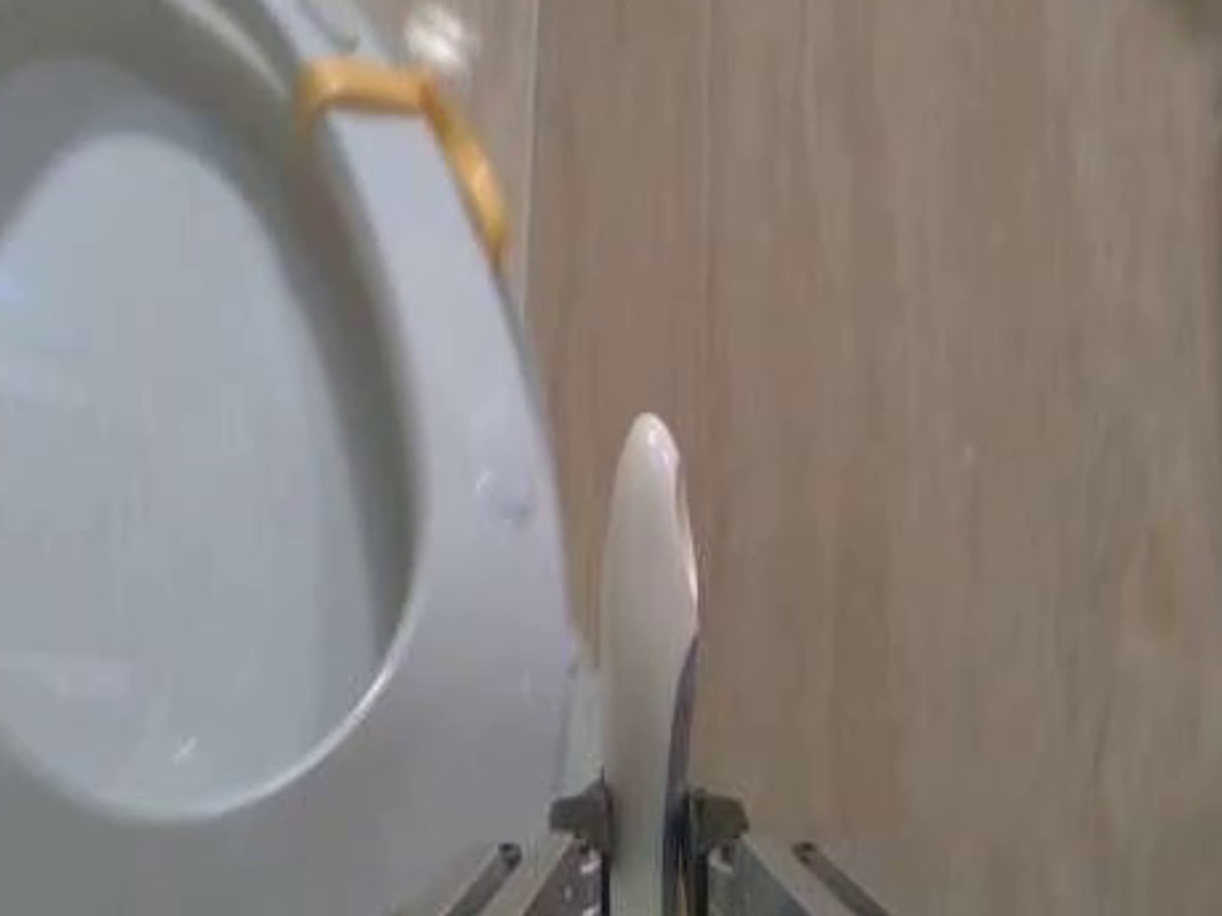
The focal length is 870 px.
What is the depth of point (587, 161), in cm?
91.8
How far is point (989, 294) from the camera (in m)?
0.607
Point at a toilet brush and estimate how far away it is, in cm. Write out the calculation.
Location: (645, 541)
Edge pixels: (603, 667), (696, 667)
Apparent size = 696 - 603 = 93 px
Actual size ≈ 2.3 cm
Distance = focal length × actual size / apparent size = 870 × 2.3 / 93 = 21.5 cm
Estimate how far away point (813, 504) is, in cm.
68.2
